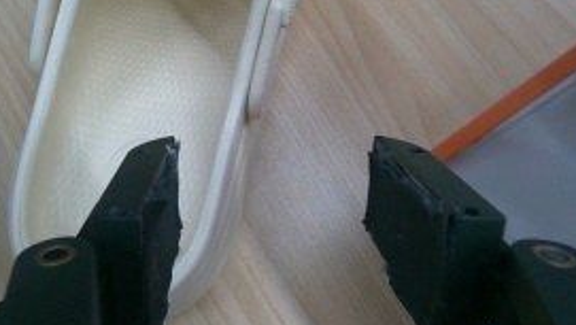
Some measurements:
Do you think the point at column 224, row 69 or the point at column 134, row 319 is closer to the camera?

point at column 134, row 319

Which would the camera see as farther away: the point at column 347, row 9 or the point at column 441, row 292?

point at column 347, row 9

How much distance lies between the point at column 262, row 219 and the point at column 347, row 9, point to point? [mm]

123

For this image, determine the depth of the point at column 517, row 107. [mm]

182

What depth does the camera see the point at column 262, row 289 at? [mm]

199

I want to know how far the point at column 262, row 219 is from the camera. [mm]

208

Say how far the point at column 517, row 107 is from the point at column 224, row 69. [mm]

119

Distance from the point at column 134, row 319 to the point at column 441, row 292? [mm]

50

